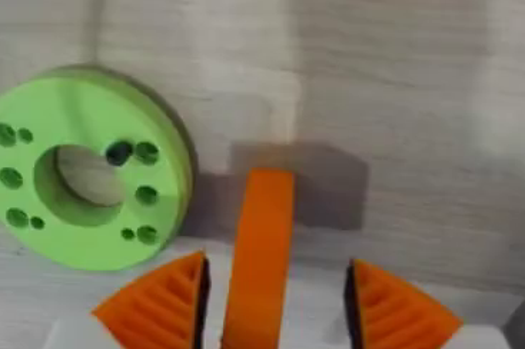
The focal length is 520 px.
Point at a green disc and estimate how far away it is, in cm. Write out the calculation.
Position in the image: (77, 107)
Endpoints: (8, 92), (162, 246)
Span in the image = √((162 - 8)² + (246 - 92)²) = 218 px
Real span ≈ 8.4 cm
Depth = focal length · real span / span in the image = 520 · 8.4 / 218 = 20.0 cm
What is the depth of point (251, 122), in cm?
21.9
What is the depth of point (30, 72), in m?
0.21
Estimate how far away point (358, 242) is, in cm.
24.5
